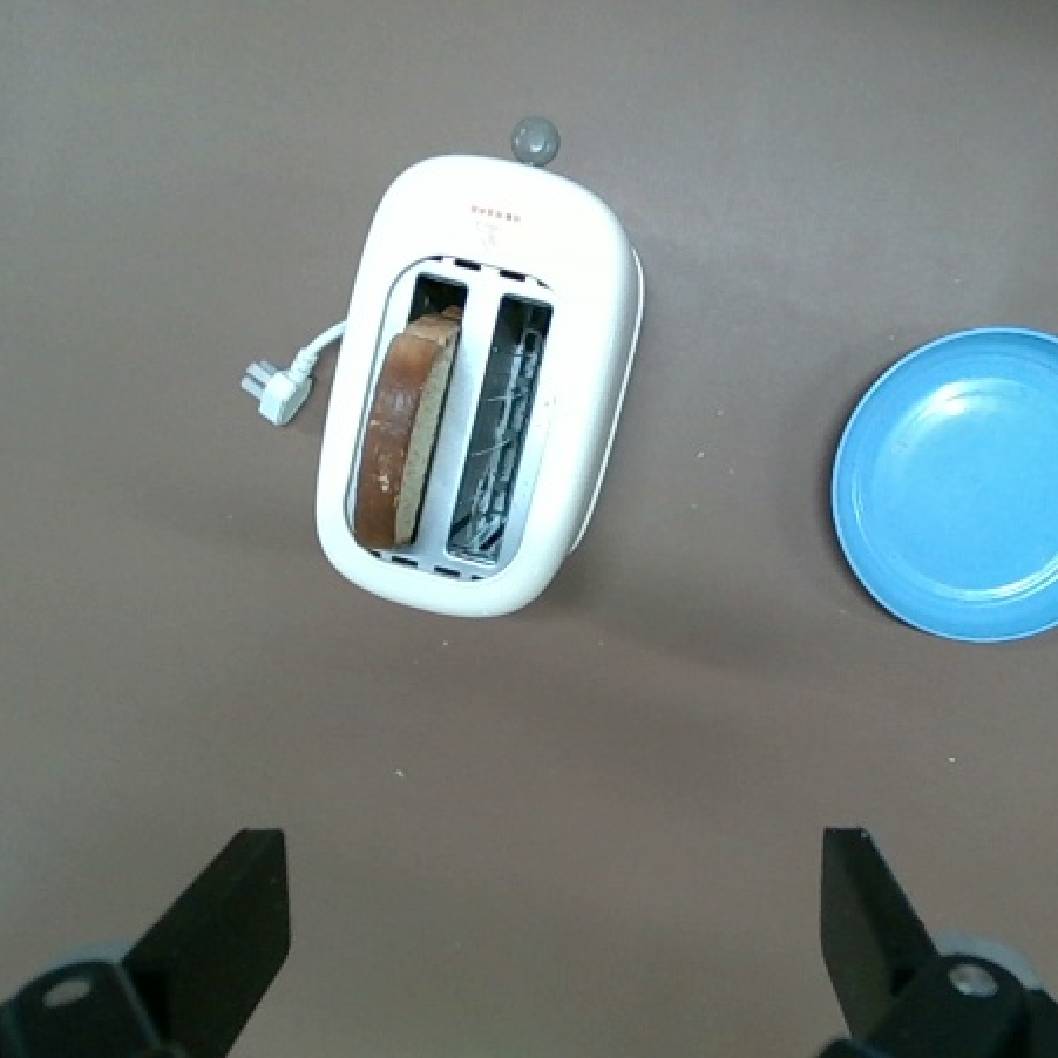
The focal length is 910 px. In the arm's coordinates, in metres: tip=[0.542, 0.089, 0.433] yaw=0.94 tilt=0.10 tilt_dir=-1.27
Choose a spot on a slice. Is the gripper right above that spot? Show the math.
Slice: at (402, 430)
Going straight down, the gripper lands at: (639, 487)
Error right in the picture ≈ -0.090 m
Error up in the picture ≈ 0.058 m
Picture right, in the arm's axes = (cos(yaw), sin(yaw)) = (cos(0.94), sin(0.94)) = (0.590, 0.808)
Picture up, in the arm's axes = (-sin(yaw), cos(yaw)) = (-0.808, 0.590)
Move = error right × picture right + error up × picture up = -0.090 × (0.590, 0.808) + 0.058 × (-0.808, 0.590) = (-0.100, -0.039) m
Target = tip + move = (0.542, 0.089) + (-0.100, -0.039) = (0.442, 0.050) m
Length of the move = √((-0.100)² + (-0.039)²) = 0.107 m
Lined up (within 0.02 m)? 0.107 ≥ 0.02, so no
